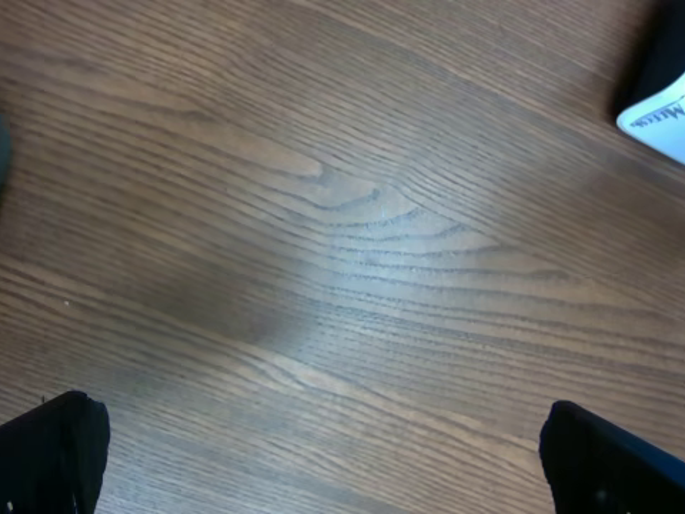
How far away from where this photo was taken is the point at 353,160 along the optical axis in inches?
11.63

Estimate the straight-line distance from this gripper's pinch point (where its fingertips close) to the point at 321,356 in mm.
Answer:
206

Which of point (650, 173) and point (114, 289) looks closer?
point (114, 289)

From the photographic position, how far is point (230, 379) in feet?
0.947

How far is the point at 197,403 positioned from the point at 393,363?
12.8 centimetres

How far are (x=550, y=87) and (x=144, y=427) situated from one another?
34.4 centimetres

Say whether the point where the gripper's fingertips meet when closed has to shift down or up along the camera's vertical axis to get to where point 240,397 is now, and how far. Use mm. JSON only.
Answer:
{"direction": "down", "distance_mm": 55}

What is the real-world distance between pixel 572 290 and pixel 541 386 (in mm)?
70

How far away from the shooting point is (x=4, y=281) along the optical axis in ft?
0.856

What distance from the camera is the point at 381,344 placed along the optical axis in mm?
306

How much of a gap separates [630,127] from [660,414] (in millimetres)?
209

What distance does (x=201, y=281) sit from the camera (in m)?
0.282

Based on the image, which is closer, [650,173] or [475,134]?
[475,134]

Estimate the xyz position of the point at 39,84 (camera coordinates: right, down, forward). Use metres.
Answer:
(-0.176, -0.100, 0.259)

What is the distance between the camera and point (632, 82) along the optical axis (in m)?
0.328

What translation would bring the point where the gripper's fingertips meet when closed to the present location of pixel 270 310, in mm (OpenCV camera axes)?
(-40, 0, 196)

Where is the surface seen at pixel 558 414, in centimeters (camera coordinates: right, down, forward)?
(4.3, 3.2, 9.4)

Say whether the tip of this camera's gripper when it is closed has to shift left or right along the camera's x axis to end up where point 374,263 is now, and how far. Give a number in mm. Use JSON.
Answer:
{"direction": "right", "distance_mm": 26}

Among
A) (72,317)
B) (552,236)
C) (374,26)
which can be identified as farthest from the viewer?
(552,236)

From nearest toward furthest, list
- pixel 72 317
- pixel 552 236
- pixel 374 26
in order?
pixel 72 317 → pixel 374 26 → pixel 552 236

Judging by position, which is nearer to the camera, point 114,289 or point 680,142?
point 114,289

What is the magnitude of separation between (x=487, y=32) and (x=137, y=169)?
0.240m

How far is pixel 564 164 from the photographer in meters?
0.323

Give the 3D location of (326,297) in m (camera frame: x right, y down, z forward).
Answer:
(-0.011, 0.026, 0.297)

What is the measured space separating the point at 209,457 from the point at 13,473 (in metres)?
0.242

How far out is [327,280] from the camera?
0.973 ft

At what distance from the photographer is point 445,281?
1.022 ft
